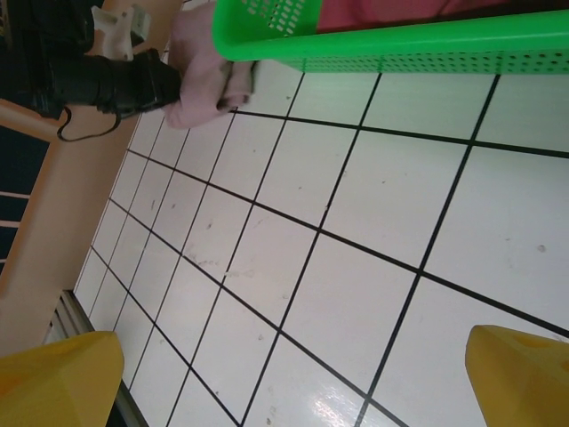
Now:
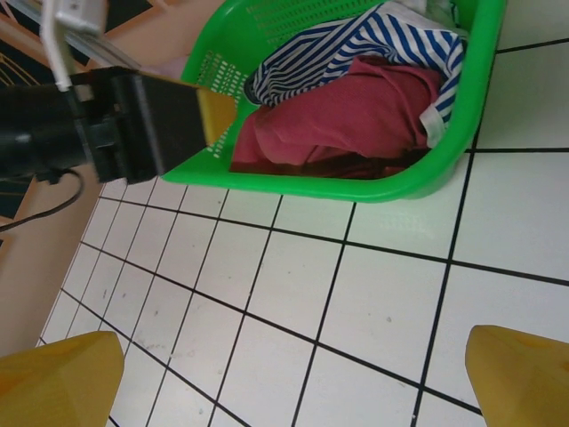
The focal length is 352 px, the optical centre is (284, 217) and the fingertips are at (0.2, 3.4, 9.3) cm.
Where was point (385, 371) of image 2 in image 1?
[524, 315]
